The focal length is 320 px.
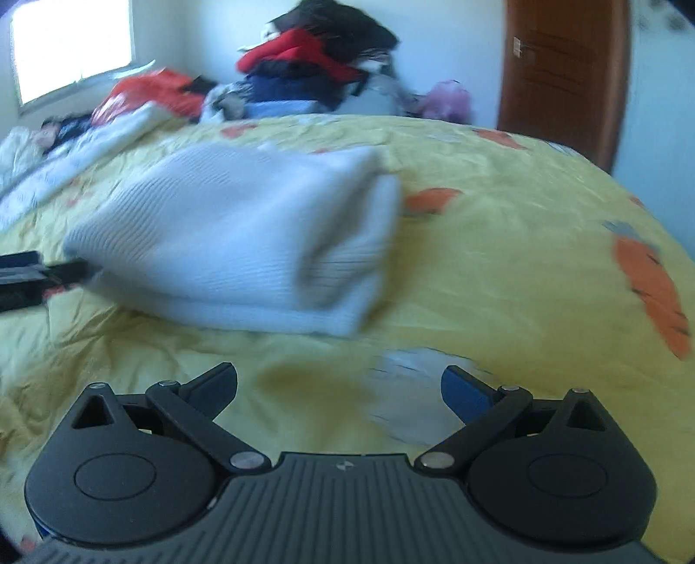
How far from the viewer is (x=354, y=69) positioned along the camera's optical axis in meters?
1.602

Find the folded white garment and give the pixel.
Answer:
(243, 234)

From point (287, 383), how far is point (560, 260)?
254 mm

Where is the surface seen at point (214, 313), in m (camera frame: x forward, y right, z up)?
(0.189, -0.080, -0.014)

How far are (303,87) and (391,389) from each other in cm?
171.6

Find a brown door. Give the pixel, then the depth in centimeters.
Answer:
[560,74], 149.4 centimeters

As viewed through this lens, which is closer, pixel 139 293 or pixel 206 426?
pixel 206 426

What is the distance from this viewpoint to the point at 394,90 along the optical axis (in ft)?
5.371

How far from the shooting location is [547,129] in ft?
5.878

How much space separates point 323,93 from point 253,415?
5.800 feet

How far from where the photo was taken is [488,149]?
499mm

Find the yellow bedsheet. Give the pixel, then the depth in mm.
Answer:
(500, 269), 239 mm

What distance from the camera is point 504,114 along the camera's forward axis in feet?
6.035

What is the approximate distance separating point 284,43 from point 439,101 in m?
1.009

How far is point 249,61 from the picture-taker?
1525 mm

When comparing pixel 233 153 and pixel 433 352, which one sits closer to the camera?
pixel 433 352

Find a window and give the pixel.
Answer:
[74, 44]

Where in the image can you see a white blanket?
(65, 165)

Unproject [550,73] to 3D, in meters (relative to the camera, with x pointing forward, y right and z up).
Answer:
(1.524, 1.434, 1.513)

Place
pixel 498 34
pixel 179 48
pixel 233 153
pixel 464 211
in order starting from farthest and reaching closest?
1. pixel 179 48
2. pixel 498 34
3. pixel 464 211
4. pixel 233 153

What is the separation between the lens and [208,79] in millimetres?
2208

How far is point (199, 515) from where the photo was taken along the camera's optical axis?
1.53 inches
